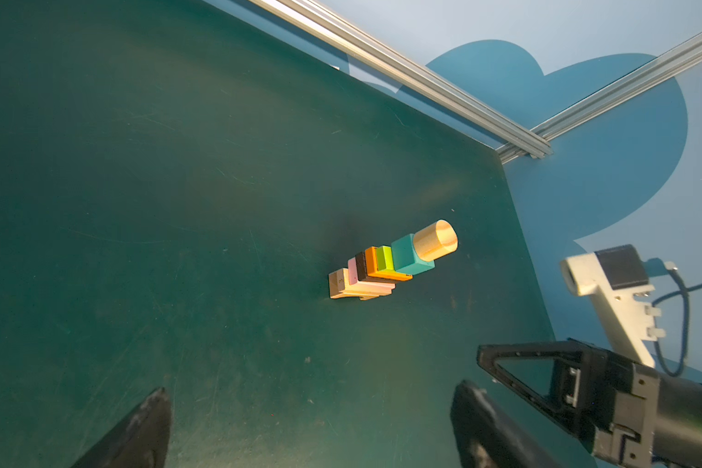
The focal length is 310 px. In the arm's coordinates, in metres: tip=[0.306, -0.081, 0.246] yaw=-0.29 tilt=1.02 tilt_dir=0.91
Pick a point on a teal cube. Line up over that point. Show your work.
Teal cube: at (408, 262)
Spot straight below the gripper: (170, 388)
Error right in the picture ≈ 0.185 m
Error up in the picture ≈ 0.104 m
Picture right, in the arm's axes = (cos(yaw), sin(yaw)) = (cos(-0.29), sin(-0.29)) = (0.958, -0.286)
Picture up, in the arm's axes = (-sin(yaw), cos(yaw)) = (0.286, 0.958)
Move = error right * picture right + error up * picture up = 0.185 * (0.958, -0.286) + 0.104 * (0.286, 0.958) = (0.207, 0.047) m
New position = tip + move = (0.306, -0.081) + (0.207, 0.047) = (0.513, -0.034) m
Length of the move = sqrt(0.207^2 + 0.047^2) = 0.212 m
Lined up before the move (within 0.02 m)? 0.212 >= 0.02, so no
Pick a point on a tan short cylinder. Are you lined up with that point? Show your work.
Tan short cylinder: at (435, 241)
Spot straight below the gripper: (170, 388)
Error right in the picture ≈ 0.182 m
Error up in the picture ≈ 0.113 m
Picture right, in the arm's axes = (cos(yaw), sin(yaw)) = (cos(-0.29), sin(-0.29)) = (0.958, -0.286)
Picture up, in the arm's axes = (-sin(yaw), cos(yaw)) = (0.286, 0.958)
Move = error right * picture right + error up * picture up = 0.182 * (0.958, -0.286) + 0.113 * (0.286, 0.958) = (0.207, 0.056) m
New position = tip + move = (0.306, -0.081) + (0.207, 0.056) = (0.513, -0.025) m
Length of the move = sqrt(0.207^2 + 0.056^2) = 0.214 m
Lined up (within 0.02 m)? 0.214 >= 0.02, so no
